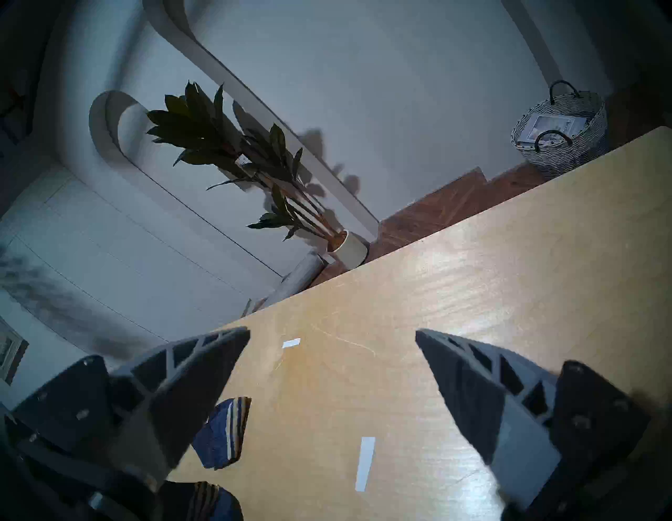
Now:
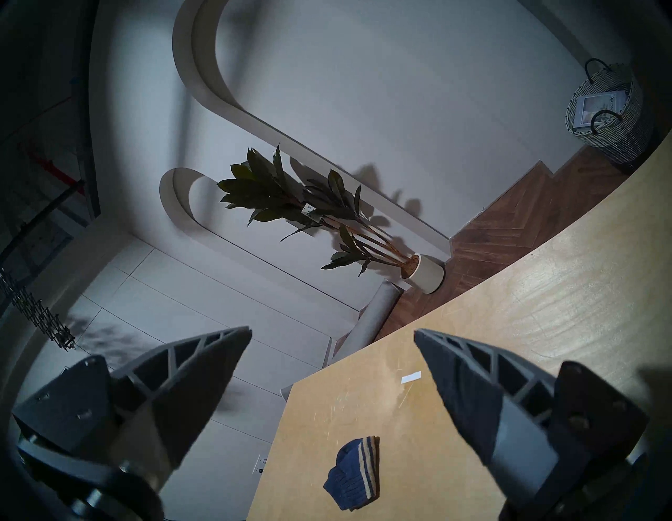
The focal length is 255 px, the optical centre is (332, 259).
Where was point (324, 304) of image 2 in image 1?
[247, 265]
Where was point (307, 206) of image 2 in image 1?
[242, 157]
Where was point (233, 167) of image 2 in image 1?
[168, 98]
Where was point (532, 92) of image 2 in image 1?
[489, 99]
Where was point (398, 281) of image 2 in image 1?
[323, 254]
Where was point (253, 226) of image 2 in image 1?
[180, 167]
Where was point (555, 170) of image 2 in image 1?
[489, 178]
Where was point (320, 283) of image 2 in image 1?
[245, 242]
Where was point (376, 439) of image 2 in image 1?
[248, 400]
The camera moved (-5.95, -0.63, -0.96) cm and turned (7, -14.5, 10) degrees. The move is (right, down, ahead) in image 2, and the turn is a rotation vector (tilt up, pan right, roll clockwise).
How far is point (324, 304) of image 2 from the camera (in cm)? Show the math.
Same point in image 1: (247, 265)
Lens distortion: small
Without the rotation = (247, 265) rotated by (-7, 14.5, -10) degrees = (318, 304)
Disparity in x = 318 − 324 = -6 px, too small to triangulate
Depth ≈ 266.4 cm
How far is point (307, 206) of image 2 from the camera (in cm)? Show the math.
Same point in image 1: (242, 157)
Lens distortion: small
Without the rotation = (242, 157) rotated by (-7, 14.5, -10) degrees = (300, 206)
Disparity in x = 300 − 307 = -7 px, too small to triangulate
Depth ≈ 161.0 cm
